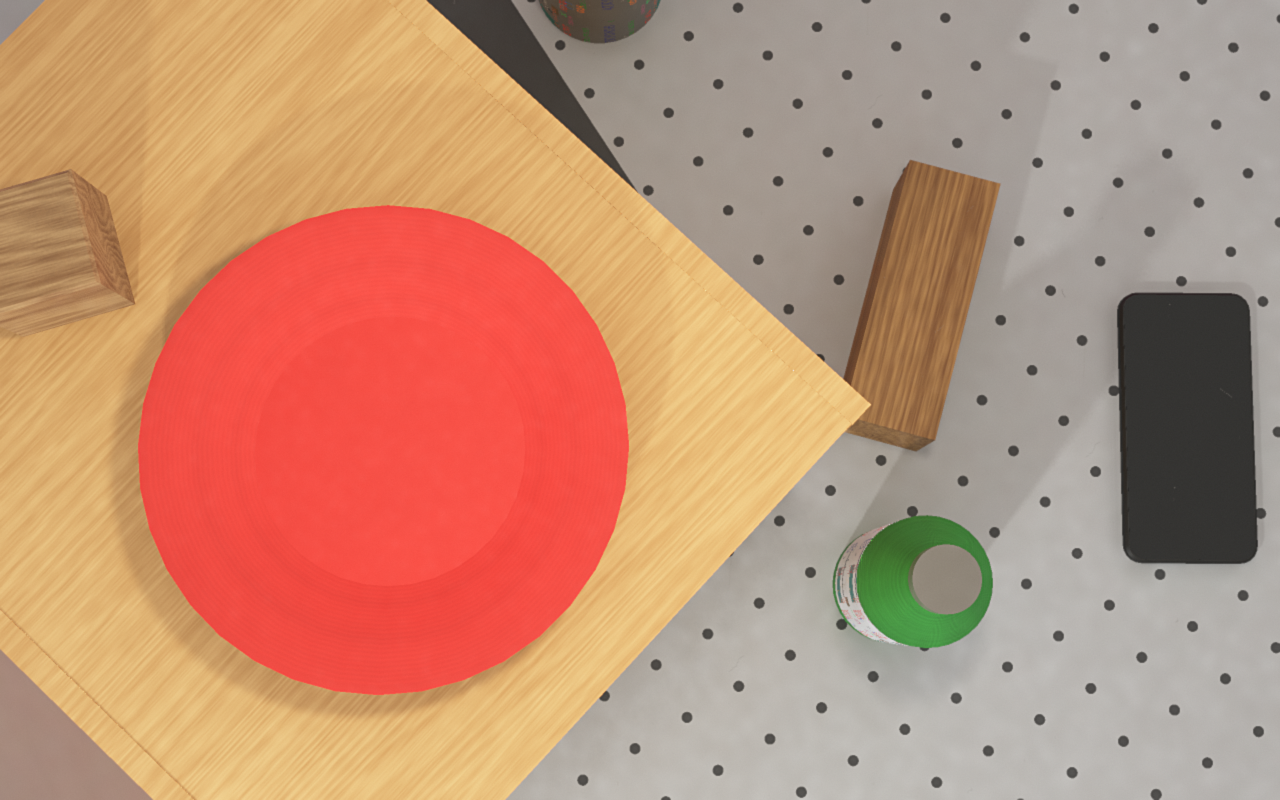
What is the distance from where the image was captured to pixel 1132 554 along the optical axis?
918 mm

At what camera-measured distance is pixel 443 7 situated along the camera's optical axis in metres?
0.965

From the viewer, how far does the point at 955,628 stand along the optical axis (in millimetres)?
783

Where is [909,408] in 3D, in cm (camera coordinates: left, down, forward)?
(-13.6, 0.4, 87.2)

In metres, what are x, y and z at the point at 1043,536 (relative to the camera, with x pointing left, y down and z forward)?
(-0.217, 0.073, 0.928)

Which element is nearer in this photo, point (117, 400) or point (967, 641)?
point (117, 400)

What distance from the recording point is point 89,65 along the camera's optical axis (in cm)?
62.8

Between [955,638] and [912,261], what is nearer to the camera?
[955,638]

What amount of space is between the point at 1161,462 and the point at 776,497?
39.2 cm

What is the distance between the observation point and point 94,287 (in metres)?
0.579

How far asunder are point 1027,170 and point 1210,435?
0.174 metres

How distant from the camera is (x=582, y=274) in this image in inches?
24.30

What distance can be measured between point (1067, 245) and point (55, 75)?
1.805 ft

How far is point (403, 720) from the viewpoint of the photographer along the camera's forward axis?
1.964 ft

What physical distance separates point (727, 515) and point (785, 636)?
33.0cm

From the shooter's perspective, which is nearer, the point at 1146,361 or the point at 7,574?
the point at 7,574

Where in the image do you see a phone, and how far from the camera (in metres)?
[1186, 428], 0.926 metres

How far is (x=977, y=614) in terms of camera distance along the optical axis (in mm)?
789

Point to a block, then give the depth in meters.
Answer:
(918,302), 0.879 meters
